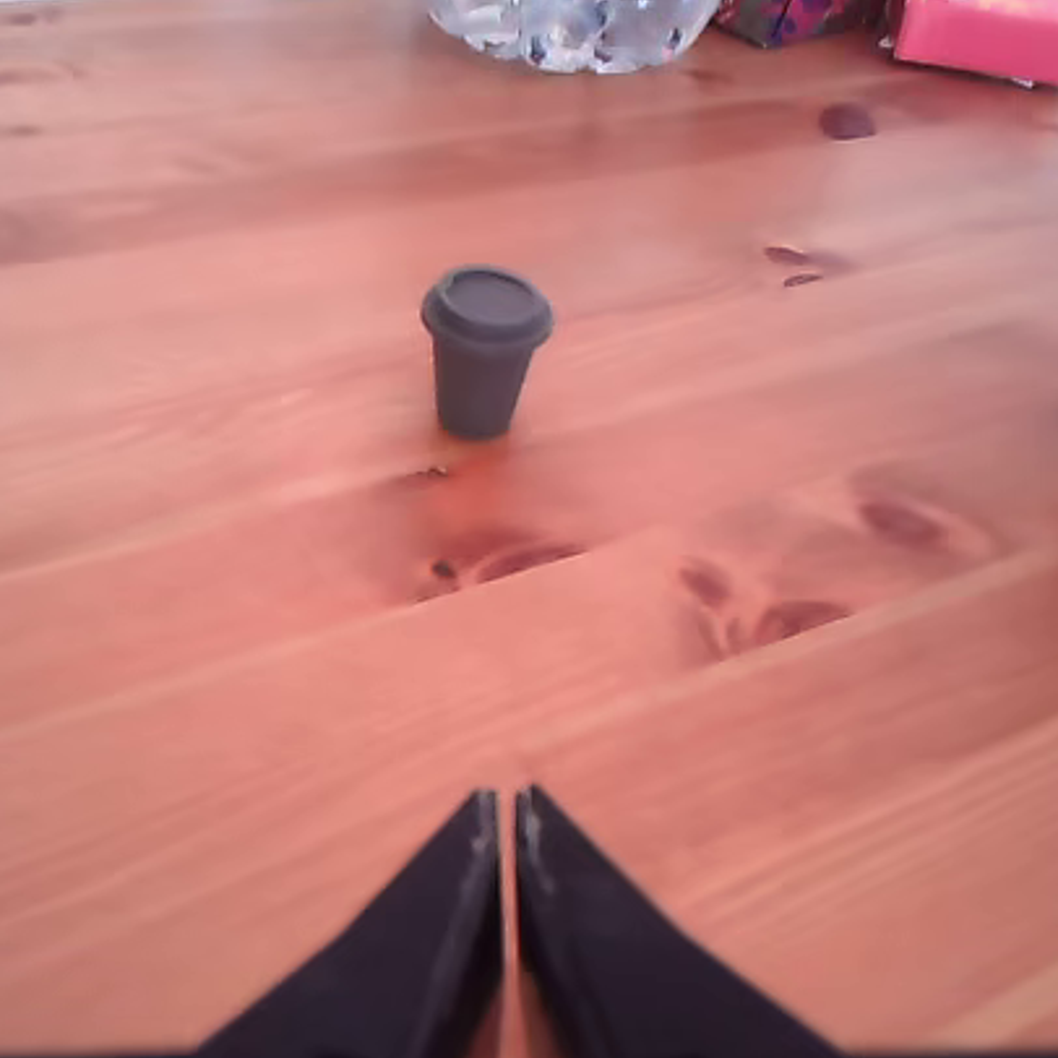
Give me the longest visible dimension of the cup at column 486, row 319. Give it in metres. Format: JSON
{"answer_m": 0.05}
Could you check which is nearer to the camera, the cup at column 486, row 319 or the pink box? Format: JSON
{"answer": "cup"}
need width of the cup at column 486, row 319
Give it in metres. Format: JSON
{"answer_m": 0.03}
